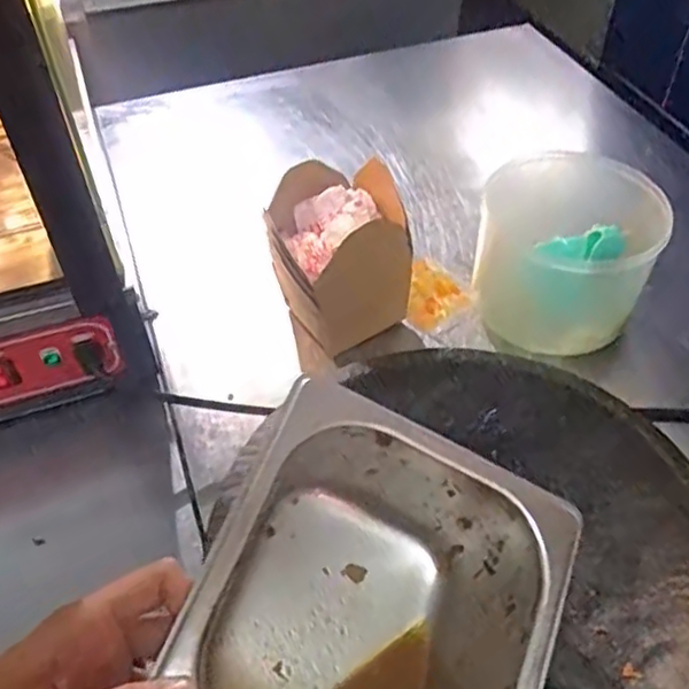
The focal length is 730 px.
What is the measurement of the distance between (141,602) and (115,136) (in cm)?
79.8

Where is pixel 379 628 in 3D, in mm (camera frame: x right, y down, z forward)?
(20, 163, 417)

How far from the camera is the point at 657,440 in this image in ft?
1.73

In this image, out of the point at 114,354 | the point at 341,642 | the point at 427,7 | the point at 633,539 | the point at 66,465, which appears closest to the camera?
the point at 341,642

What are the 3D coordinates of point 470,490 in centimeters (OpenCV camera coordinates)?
(6.4, 7.5, 37.0)

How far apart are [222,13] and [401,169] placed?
508mm

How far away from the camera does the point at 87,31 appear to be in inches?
44.93

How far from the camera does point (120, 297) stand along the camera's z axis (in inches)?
22.95

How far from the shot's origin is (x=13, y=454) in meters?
0.67

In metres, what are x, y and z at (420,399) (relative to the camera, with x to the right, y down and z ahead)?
(0.061, 0.044, 0.585)

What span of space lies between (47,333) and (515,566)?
405mm

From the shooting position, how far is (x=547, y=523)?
359mm

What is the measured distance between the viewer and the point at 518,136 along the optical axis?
1.26m

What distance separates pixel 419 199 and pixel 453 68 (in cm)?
38.2

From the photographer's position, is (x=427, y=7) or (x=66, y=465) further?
(x=427, y=7)

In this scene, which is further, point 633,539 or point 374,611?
point 633,539

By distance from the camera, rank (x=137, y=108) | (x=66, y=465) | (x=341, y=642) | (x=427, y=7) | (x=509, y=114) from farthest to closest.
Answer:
(x=427, y=7)
(x=509, y=114)
(x=137, y=108)
(x=66, y=465)
(x=341, y=642)

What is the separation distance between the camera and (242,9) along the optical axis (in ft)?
3.91

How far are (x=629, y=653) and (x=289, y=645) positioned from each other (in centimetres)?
22.0

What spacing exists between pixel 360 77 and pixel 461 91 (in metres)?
0.19

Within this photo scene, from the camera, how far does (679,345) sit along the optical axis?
70.3cm

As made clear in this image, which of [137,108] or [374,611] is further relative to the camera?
[137,108]

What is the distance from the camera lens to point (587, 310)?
66.4cm
